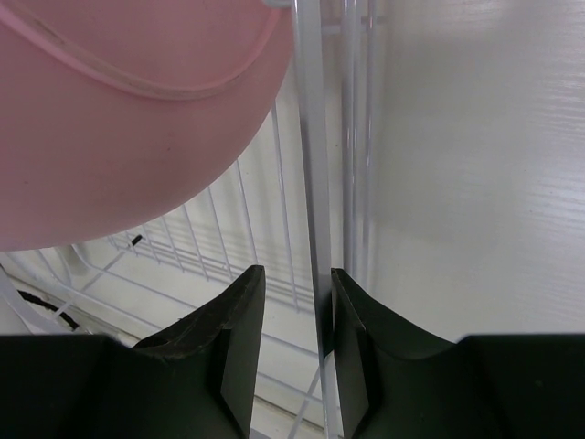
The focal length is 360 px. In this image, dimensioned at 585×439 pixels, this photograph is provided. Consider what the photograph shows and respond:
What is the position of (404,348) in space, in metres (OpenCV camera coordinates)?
(0.020, 0.023, 0.066)

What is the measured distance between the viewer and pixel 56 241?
86 mm

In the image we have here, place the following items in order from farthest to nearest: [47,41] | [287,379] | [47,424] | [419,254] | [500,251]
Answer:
[287,379] > [419,254] > [500,251] > [47,41] > [47,424]

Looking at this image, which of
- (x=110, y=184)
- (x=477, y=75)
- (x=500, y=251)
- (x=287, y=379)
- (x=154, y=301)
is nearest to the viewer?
(x=110, y=184)

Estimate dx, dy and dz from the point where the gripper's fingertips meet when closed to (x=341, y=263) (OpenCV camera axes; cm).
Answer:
(3.4, 0.8, 11.7)

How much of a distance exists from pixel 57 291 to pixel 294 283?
44.1 cm

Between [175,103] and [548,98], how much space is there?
15.4 cm

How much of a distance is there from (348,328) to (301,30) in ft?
0.268

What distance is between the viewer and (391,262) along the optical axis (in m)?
0.240

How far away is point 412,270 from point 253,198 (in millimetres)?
124

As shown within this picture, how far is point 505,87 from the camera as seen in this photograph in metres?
0.158

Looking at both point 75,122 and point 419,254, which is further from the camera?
point 419,254

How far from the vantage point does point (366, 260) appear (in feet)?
0.820

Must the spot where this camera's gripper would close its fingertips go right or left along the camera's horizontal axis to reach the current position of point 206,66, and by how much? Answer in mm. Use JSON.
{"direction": "left", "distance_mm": 22}

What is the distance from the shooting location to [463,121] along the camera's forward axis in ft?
0.570

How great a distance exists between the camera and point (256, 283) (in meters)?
0.124

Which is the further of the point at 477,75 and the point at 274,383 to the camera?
the point at 274,383

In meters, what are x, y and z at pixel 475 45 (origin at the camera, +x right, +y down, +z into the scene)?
(0.077, -0.078, 0.155)

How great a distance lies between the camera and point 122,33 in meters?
0.073

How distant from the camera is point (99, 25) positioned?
0.069 meters

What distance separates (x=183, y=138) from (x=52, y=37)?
3.6 cm

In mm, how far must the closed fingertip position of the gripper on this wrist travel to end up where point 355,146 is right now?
97

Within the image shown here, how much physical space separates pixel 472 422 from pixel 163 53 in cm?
8.9

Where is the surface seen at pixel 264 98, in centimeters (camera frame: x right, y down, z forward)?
(-1.2, -4.4, 12.5)

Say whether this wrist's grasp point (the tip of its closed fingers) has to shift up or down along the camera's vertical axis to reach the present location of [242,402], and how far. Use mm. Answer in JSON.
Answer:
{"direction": "down", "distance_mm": 27}

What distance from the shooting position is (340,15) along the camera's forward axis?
0.177 metres

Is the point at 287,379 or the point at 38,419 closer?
the point at 38,419
